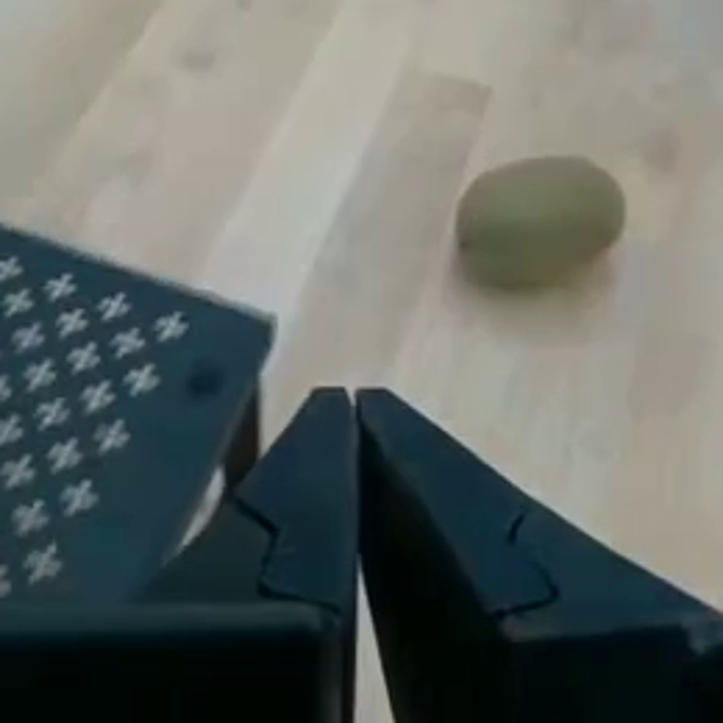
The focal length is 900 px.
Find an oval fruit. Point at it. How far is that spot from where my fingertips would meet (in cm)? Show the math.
Where the fingertips would meet: at (346, 419), depth ≈ 11.0 cm
Oval fruit: at (538, 218), depth ≈ 36.4 cm
Ahead = object depth − fingertip depth = 36.4 − 11.0 = 25.4 cm
Right of the fingertips ≈ 10.1 cm
Down from the fingertips ≈ -3.7 cm
Distance = √(ahead² + right² + down²) = √(25.4² + 10.1² + (-3.7)²) = 27.6 cm
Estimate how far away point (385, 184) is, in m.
0.43
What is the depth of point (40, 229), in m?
0.42
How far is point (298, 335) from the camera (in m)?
0.38
